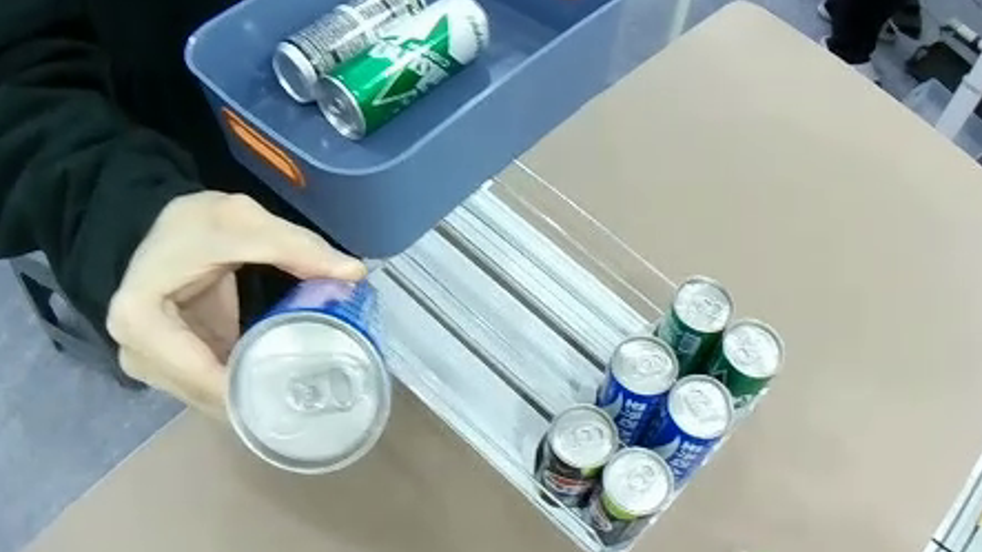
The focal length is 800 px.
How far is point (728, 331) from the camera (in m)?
0.620
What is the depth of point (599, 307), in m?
0.783
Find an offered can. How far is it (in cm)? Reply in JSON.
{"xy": [433, 45], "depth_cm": 53.7}
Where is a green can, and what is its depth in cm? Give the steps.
Pixel: (699, 313)
Endpoints: (668, 312), (719, 339)
Size in pixels = √((719 - 668)² + (339 - 312)²) = 58 px
Actual size ≈ 4.6 cm
Distance from the camera = focal length · actual size / size in pixels = 800 · 4.6 / 58 = 63.4 cm
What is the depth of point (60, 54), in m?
0.471
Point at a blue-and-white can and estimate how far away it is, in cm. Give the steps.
Pixel: (694, 422)
Endpoints: (665, 405), (714, 447)
Size in pixels = √((714 - 665)² + (447 - 405)²) = 65 px
Actual size ≈ 4.9 cm
Distance from the camera = focal length · actual size / size in pixels = 800 · 4.9 / 65 = 60.3 cm
